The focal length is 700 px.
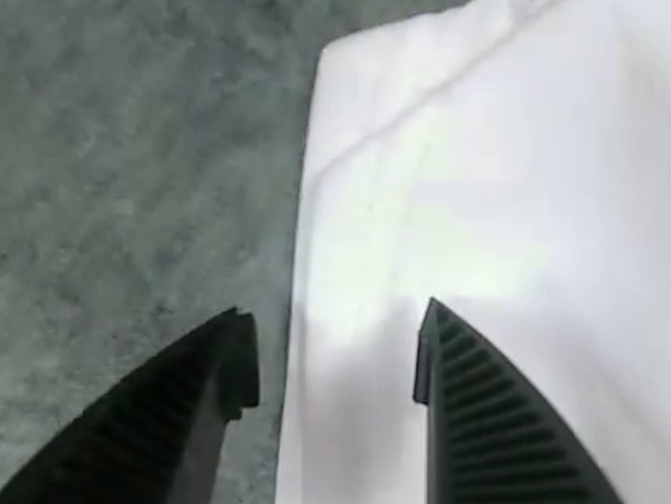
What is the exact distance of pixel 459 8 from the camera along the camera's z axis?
114 millimetres

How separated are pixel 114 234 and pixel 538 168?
0.261 feet

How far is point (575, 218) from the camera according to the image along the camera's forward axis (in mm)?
133

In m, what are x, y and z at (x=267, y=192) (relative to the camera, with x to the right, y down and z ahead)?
(-0.012, -0.011, 0.128)

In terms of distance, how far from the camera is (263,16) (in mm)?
113

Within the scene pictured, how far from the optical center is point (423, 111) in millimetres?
121

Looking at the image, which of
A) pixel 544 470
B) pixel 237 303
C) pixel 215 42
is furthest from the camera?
pixel 237 303

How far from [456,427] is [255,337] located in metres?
0.047

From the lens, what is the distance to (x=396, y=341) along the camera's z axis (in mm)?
145

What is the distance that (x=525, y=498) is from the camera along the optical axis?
87 mm

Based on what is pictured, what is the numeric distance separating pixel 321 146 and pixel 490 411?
5.3 centimetres

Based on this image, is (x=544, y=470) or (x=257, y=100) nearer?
(x=544, y=470)

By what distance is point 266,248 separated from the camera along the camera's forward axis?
133 millimetres

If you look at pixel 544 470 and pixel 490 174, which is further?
pixel 490 174

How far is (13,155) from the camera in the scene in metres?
0.123

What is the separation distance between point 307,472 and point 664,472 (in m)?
0.078

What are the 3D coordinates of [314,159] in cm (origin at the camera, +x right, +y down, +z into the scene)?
(-0.4, -1.7, 12.5)

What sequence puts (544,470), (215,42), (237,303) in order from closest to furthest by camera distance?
1. (544,470)
2. (215,42)
3. (237,303)

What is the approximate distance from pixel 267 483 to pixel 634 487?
81 millimetres

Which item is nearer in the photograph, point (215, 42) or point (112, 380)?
point (215, 42)

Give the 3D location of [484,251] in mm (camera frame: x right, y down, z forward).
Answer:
(28, 0, 135)

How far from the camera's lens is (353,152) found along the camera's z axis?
12.5cm

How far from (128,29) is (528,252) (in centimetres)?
8.3
